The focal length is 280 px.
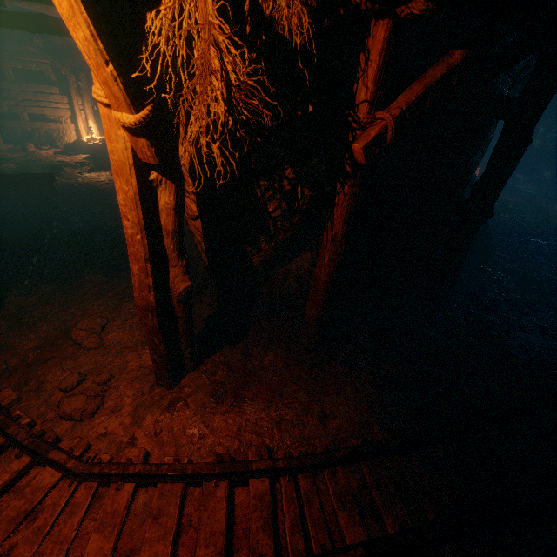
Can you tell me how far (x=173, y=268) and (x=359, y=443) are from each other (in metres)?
2.65

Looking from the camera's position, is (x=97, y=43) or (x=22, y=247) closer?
(x=97, y=43)

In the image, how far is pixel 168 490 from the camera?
247 cm

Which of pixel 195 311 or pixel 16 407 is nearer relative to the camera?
pixel 16 407

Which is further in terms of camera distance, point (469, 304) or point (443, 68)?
point (469, 304)

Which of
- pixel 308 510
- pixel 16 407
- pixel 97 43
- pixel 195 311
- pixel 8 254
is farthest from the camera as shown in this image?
pixel 8 254

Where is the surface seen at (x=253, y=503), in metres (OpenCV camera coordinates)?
(-0.22, 1.98, 2.46)

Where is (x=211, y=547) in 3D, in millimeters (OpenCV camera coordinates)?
(-524, 2121, 2193)

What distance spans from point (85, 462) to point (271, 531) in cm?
174

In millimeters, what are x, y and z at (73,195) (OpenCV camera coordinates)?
(-5813, -2357, 7898)

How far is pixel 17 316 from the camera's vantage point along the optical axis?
13.2ft

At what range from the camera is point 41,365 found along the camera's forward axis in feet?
11.2

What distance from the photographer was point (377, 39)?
2074 millimetres

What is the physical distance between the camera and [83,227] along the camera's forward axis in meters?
6.54

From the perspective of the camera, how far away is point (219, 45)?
1533mm

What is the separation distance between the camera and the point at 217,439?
9.76ft

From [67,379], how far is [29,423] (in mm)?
520

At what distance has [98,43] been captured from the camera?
4.52ft

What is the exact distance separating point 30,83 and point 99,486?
14935mm

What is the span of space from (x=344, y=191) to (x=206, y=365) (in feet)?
8.81

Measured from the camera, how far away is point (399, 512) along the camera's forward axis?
8.26 feet

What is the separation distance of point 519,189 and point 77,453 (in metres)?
20.8

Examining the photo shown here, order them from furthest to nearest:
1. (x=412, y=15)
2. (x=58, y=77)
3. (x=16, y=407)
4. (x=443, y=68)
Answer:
(x=58, y=77)
(x=16, y=407)
(x=443, y=68)
(x=412, y=15)
